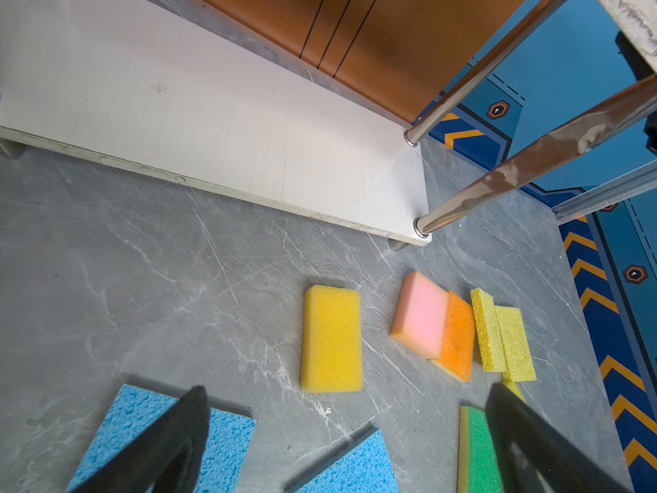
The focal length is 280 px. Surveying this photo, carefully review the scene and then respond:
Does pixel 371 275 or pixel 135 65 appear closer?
pixel 135 65

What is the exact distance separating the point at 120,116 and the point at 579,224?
1.078 m

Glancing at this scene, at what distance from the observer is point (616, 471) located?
1.778 ft

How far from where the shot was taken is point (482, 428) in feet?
1.317

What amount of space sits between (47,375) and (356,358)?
28.0 centimetres

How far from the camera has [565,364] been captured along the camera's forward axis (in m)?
0.580

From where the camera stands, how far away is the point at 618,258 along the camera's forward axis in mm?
698

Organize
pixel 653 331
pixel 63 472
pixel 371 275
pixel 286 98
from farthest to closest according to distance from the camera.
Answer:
pixel 653 331, pixel 371 275, pixel 286 98, pixel 63 472

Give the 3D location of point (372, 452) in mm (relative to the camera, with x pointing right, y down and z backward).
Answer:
(51, 221, -330)

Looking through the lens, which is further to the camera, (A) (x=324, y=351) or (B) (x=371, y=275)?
(B) (x=371, y=275)

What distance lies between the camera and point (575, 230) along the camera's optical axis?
801 millimetres

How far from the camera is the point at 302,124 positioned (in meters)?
0.379

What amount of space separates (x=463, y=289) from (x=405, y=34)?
43.8 cm

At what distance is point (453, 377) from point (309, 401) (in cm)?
23.4

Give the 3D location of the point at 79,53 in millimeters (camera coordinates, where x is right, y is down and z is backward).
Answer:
(-240, -175, -290)

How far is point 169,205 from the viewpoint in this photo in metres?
0.336

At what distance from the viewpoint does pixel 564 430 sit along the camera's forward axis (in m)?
0.510

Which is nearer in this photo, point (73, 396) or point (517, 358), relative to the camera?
point (73, 396)

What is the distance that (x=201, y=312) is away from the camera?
31.4 centimetres

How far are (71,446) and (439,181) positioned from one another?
0.622m

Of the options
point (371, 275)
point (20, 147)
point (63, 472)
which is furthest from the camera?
point (371, 275)

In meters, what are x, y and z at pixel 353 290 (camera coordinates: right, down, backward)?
(0.036, 0.058, -0.406)

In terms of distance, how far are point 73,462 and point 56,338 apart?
9.3 cm
